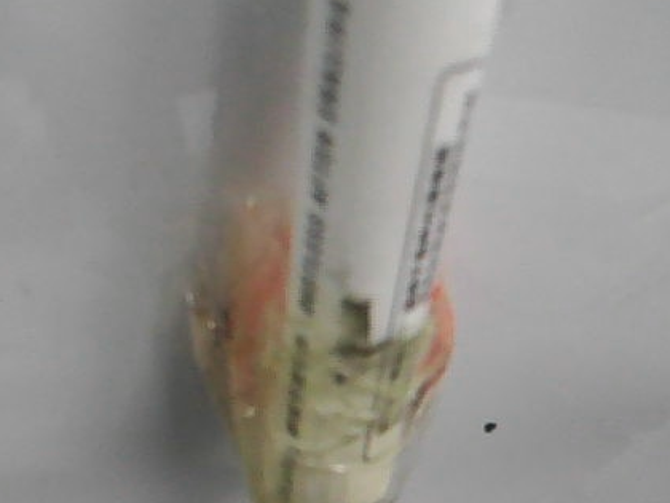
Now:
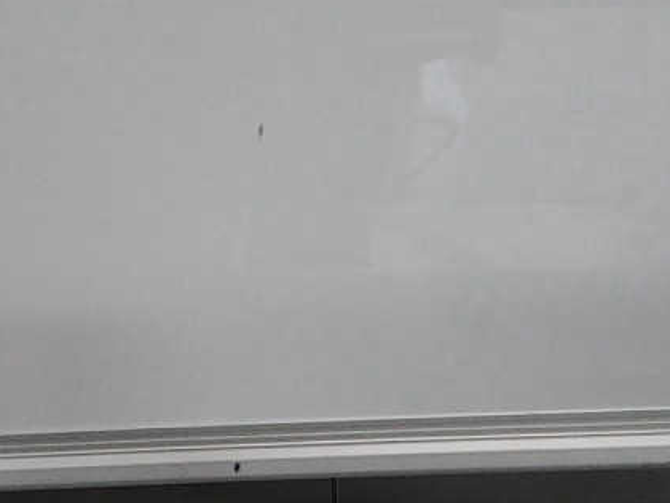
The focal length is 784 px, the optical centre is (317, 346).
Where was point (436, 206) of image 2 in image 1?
out of view
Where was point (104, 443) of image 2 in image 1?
out of view
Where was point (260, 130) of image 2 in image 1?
out of view
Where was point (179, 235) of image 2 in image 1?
out of view
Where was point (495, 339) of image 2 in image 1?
out of view
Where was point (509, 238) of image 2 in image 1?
out of view
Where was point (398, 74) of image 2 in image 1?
out of view
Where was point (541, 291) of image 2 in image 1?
out of view
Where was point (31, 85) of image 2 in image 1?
out of view
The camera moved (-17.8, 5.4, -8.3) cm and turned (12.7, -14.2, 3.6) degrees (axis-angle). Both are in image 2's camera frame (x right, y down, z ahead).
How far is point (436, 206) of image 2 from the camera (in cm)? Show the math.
In image 1: out of view, so can't triangulate
Depth: about 18.4 cm
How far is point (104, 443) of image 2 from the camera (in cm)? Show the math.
In image 1: out of view, so can't triangulate
Depth: about 22.9 cm
